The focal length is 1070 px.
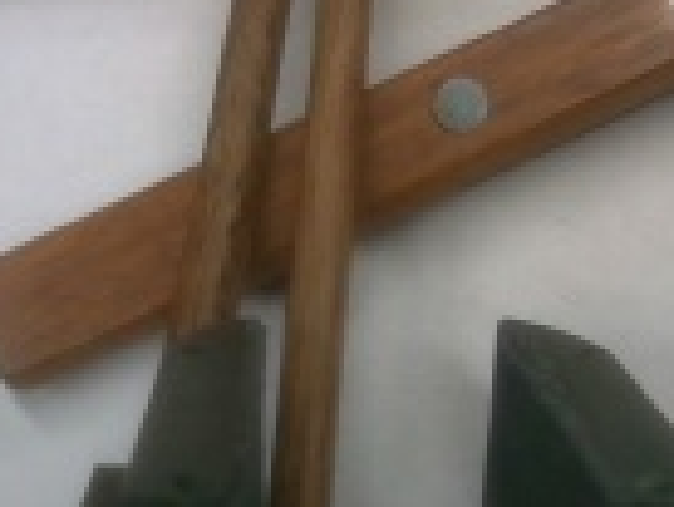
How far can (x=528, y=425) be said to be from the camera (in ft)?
0.28

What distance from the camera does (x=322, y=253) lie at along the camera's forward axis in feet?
0.39

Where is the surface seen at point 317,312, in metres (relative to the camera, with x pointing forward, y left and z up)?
(0.111, 0.002, -0.006)

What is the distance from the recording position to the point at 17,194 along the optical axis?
0.14m

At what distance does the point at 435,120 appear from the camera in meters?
0.12

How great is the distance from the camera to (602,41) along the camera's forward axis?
0.387 feet

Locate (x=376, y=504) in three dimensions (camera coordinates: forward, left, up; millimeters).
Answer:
(121, -4, -29)

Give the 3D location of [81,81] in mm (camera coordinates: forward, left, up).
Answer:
(143, 34, 23)

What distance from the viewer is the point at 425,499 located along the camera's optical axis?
12.0 cm

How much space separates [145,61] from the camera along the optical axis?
0.464ft

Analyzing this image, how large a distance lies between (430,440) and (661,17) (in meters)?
0.05

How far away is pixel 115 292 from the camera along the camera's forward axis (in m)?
0.12

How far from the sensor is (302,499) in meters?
0.09

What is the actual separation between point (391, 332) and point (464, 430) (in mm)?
14
